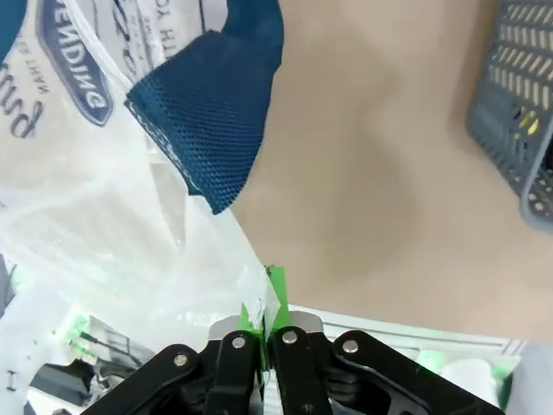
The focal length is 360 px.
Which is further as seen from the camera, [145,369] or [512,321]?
[512,321]

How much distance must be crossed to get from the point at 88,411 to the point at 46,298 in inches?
26.02

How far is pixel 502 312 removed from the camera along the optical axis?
36.8 cm

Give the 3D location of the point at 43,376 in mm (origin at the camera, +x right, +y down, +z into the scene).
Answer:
(-617, 436, 732)

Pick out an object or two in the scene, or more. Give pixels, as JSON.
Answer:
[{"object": "bag", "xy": [211, 241]}]

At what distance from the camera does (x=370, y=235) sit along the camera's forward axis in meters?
0.35

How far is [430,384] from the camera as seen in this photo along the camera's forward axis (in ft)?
0.27

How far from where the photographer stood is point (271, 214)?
1.161ft

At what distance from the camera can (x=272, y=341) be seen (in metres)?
0.11

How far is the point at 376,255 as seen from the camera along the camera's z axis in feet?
1.17

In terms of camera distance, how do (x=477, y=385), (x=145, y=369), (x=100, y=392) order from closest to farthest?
(x=145, y=369), (x=477, y=385), (x=100, y=392)

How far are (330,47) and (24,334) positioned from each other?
2.174ft

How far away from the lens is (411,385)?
0.268 feet

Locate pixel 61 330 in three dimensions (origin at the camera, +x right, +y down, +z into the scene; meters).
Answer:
(-0.411, 0.230, 0.574)

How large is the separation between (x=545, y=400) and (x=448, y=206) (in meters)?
0.57

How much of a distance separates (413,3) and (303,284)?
299 mm

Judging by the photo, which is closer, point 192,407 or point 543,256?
point 192,407

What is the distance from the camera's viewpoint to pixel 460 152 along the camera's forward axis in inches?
11.88
